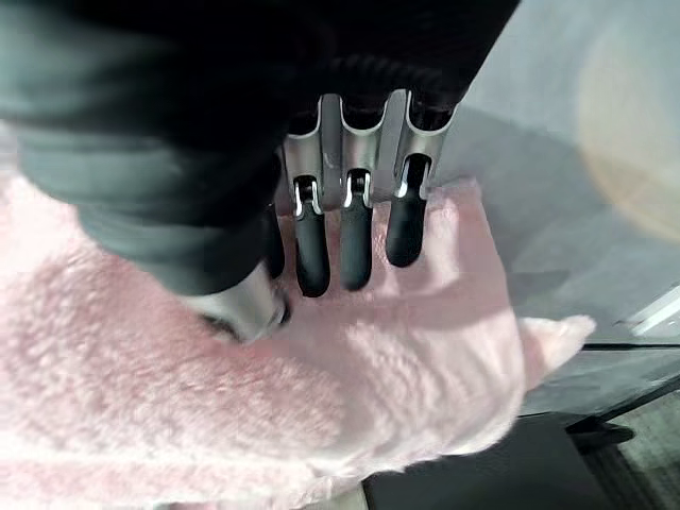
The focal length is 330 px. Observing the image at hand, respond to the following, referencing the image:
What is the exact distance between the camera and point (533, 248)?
0.237 m

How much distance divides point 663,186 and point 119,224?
293mm

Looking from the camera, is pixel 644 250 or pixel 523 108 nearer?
pixel 523 108

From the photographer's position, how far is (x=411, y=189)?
0.125 meters

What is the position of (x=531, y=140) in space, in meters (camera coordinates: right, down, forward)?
(0.105, -0.066, 0.168)

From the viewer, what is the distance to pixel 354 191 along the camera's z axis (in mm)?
131

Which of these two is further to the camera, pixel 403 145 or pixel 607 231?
pixel 607 231

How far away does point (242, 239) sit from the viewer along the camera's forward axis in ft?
0.250

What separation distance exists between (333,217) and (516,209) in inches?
5.25

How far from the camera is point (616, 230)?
234 millimetres

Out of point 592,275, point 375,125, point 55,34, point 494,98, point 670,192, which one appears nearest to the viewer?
point 55,34

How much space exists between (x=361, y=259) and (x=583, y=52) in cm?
12.7

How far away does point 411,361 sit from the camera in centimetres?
14.9

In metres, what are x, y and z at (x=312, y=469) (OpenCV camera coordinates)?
(-0.004, 0.079, 0.133)

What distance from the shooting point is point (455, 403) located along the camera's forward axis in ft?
0.515

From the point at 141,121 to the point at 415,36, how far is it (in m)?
0.056

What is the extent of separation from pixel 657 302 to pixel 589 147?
0.269m

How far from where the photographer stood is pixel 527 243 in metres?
0.232

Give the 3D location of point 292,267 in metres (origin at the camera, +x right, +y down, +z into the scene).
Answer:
(-0.012, -0.002, 0.135)

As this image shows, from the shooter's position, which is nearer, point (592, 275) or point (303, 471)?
point (303, 471)

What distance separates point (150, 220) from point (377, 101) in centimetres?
6.8

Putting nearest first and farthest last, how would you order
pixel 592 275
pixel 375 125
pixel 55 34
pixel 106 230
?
pixel 55 34 → pixel 106 230 → pixel 375 125 → pixel 592 275

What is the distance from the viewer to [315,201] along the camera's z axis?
4.80 inches
